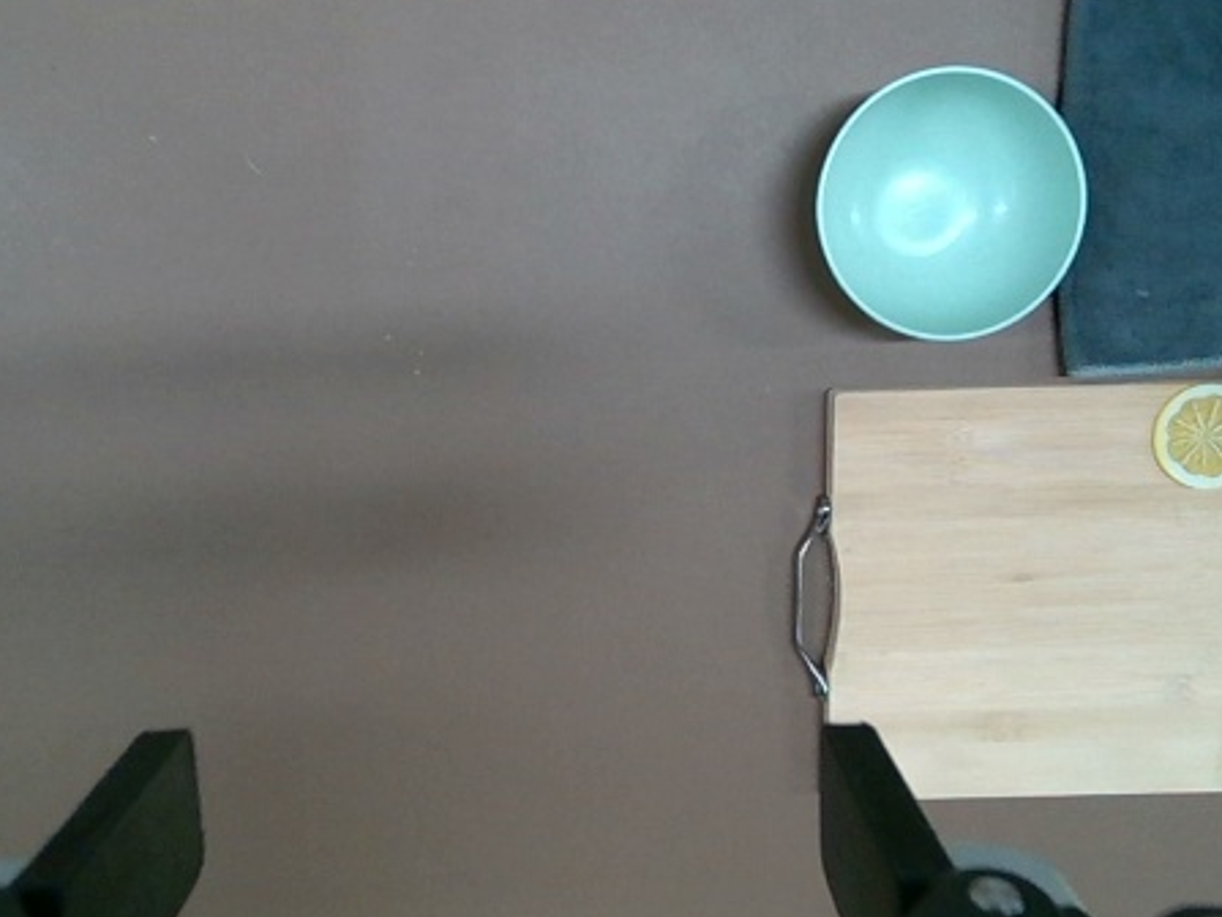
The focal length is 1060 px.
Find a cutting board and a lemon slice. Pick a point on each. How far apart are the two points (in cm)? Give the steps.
Cutting board: at (1046, 615), depth ≈ 58.6 cm
Lemon slice: at (1209, 424), depth ≈ 57.0 cm
Gap across the image ≈ 13.6 cm
Depth gap = 58.6 − 57.0 = 1.6 cm
Straight-line distance = √(gap across the image² + depth gap²) = √(13.6² + 1.6²) = 13.7 cm
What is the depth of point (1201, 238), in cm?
56.9
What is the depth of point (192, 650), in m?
0.598
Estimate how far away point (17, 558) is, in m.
0.591
